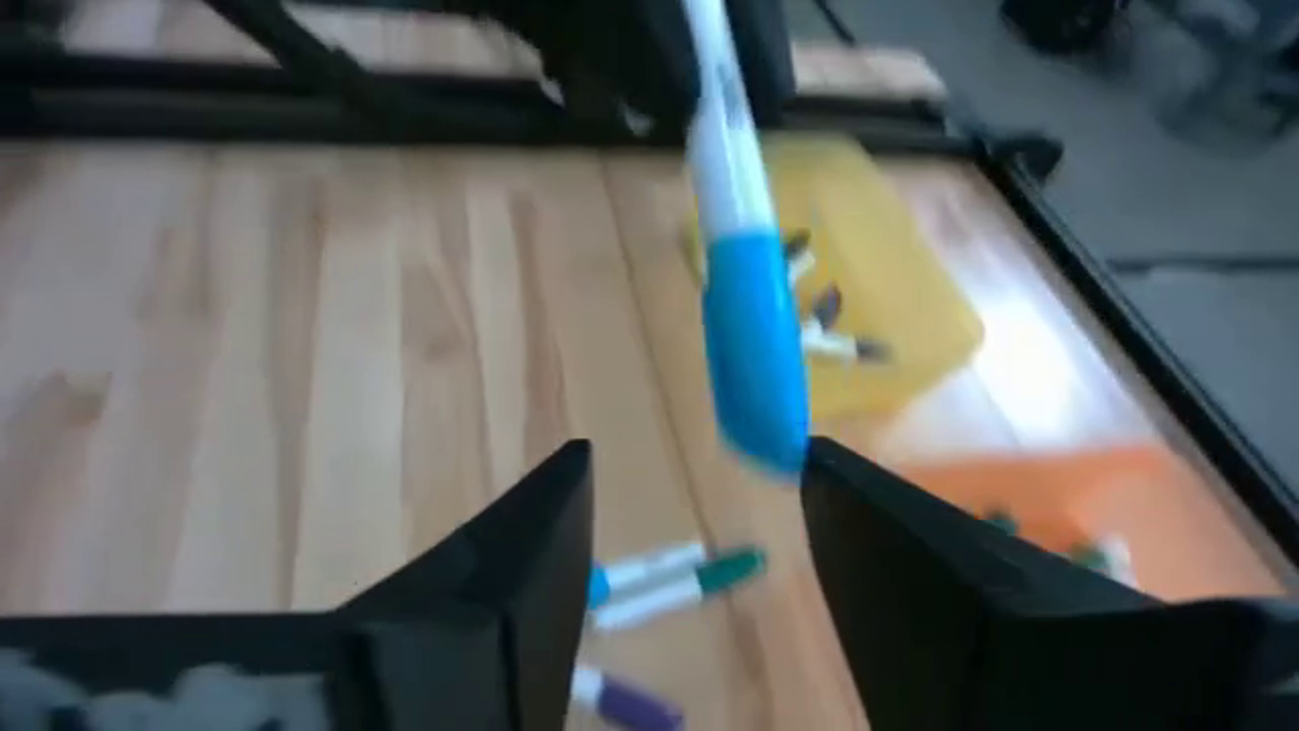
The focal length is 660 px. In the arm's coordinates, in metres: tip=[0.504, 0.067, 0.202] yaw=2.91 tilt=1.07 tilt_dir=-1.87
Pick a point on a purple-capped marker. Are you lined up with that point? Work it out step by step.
Purple-capped marker: at (616, 699)
Where the gripper would land, going straight down: (707, 474)
Gap right in the image: about 0.002 m
Gap up in the image: about 0.012 m (as if seen from straight overhead; perspective puts the point's pixel below the landing spot)
Image right, in the arm's axes = (cos(yaw), sin(yaw)) = (cos(2.91), sin(2.91)) = (-0.973, 0.230)
Image up, in the arm's axes = (-sin(yaw), cos(yaw)) = (-0.230, -0.973)
Move = gap right * image right + gap up * image up = 0.002 * (-0.973, 0.230) + 0.012 * (-0.230, -0.973) = (-0.005, -0.011) m
Goal = tip + move = (0.504, 0.067) + (-0.005, -0.011) = (0.499, 0.056) m
Distance to move = sqrt((-0.005)^2 + (-0.011)^2) = 0.012 m
Lined up (within 0.02 m)? 0.012 < 0.02, so yes
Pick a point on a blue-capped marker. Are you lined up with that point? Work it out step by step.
Blue-capped marker: at (751, 315)
Where the gripper would land, going straight down: (707, 474)
Gap right in the image: about 0.002 m
Gap up in the image: about 0.012 m
Image right, in the arm's axes = (cos(yaw), sin(yaw)) = (cos(2.91), sin(2.91)) = (-0.973, 0.230)
Image up, in the arm's axes = (-sin(yaw), cos(yaw)) = (-0.230, -0.973)
Move = gap right * image right + gap up * image up = 0.002 * (-0.973, 0.230) + 0.012 * (-0.230, -0.973) = (-0.005, -0.011) m
Goal = tip + move = (0.504, 0.067) + (-0.005, -0.011) = (0.499, 0.056) m
Distance to move = sqrt((-0.005)^2 + (-0.011)^2) = 0.012 m
Lined up (within 0.02 m)? 0.012 < 0.02, so yes
